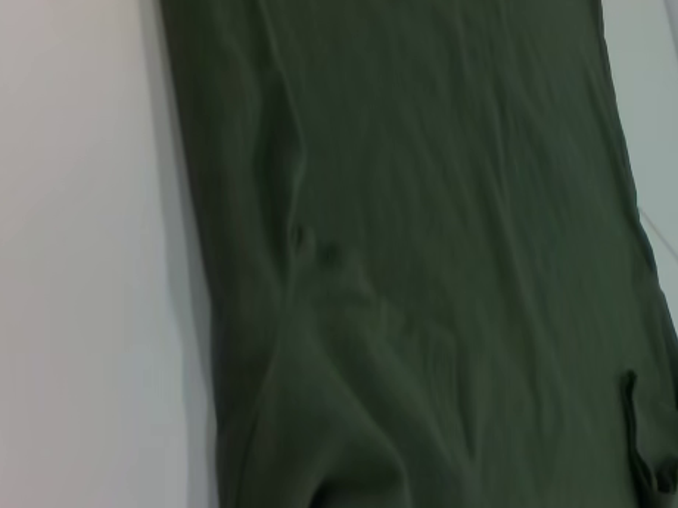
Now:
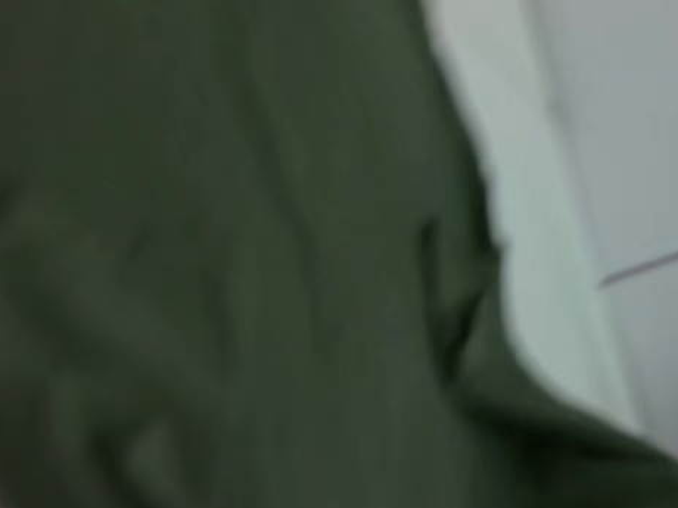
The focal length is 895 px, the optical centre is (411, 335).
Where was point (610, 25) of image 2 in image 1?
out of view
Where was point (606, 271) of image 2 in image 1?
out of view
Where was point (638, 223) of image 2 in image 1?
out of view
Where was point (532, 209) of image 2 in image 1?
out of view
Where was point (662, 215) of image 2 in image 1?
out of view
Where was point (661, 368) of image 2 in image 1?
out of view
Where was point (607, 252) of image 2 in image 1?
out of view
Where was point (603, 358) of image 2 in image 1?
out of view
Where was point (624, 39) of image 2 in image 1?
out of view
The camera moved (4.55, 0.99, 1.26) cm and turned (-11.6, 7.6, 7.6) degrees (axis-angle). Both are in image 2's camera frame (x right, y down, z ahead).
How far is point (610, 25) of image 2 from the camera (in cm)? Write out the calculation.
Match in image 1: out of view, so can't triangulate
Depth by eye ≈ 97.3 cm
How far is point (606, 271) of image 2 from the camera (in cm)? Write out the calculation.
Match in image 1: out of view, so can't triangulate
Depth by eye ≈ 94.1 cm
